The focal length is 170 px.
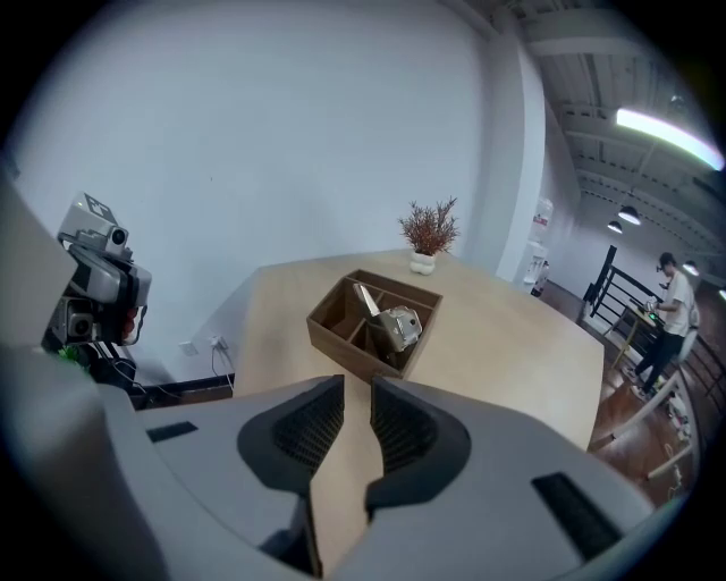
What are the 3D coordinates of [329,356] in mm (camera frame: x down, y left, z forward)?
(123, 67, 301)

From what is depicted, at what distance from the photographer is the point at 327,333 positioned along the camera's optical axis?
0.866ft

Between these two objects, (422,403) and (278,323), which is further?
(278,323)

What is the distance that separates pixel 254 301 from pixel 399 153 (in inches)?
31.87

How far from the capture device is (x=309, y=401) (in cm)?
6.9

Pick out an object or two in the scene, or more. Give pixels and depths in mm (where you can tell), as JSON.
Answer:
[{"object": "small potted plant", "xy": [429, 233], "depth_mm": 518}, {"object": "person", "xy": [669, 302]}]

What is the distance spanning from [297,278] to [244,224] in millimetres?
305

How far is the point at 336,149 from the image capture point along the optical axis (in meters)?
0.539

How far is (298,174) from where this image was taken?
537 millimetres

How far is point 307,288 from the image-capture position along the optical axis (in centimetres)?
51.0

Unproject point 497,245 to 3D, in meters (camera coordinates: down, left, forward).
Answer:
(-0.278, -0.812, 0.885)

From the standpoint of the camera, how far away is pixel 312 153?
0.518 meters

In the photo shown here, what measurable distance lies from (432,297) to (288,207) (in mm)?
604

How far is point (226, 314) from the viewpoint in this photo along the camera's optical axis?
64.9cm

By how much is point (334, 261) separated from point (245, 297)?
426 mm

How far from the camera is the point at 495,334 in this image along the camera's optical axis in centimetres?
36.7

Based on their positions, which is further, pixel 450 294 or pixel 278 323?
pixel 450 294

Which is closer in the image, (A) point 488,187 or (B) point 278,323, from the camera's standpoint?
(B) point 278,323
